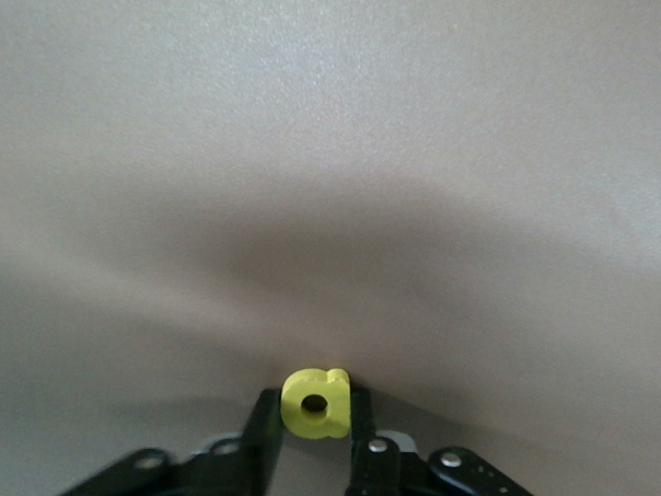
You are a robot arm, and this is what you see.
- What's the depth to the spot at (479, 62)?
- 13 centimeters
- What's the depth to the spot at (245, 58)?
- 13 centimeters
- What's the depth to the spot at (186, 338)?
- 15 centimeters
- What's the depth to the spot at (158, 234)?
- 14 centimeters
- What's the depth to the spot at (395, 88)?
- 13 centimeters
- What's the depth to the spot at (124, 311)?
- 15 centimeters
